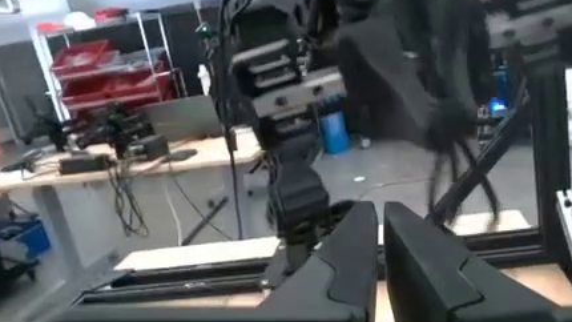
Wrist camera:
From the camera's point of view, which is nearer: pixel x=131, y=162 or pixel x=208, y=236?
The closer one is pixel x=131, y=162.

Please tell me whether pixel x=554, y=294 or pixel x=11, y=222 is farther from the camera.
Pixel x=11, y=222 sits farther back.

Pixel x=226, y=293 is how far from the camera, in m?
0.69 meters or so.

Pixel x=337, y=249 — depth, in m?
Its depth is about 0.08 meters.

